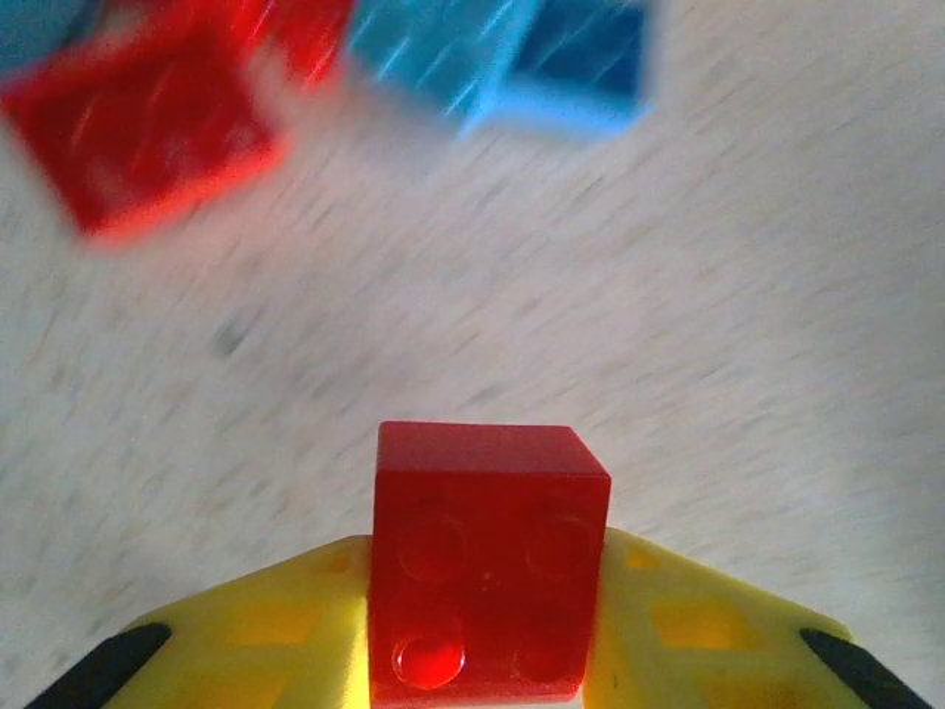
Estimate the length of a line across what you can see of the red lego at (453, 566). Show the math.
Real size ≈ 3.0 cm
Edge pixels: (373, 564), (597, 570)
Size in pixels = sqrt((597 - 373)^2 + (570 - 564)^2) = 224 px
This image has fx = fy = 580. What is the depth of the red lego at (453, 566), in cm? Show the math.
Distance from the camera = focal length * real size / size in pixels = 580 * 3.0 / 224 = 7.8 cm
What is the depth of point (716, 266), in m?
0.185
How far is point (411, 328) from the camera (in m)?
0.160
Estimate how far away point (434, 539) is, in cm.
7.6
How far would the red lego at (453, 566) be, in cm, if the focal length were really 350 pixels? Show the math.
Distance from the camera = focal length * real size / size in pixels = 350 * 3.0 / 224 = 4.7 cm
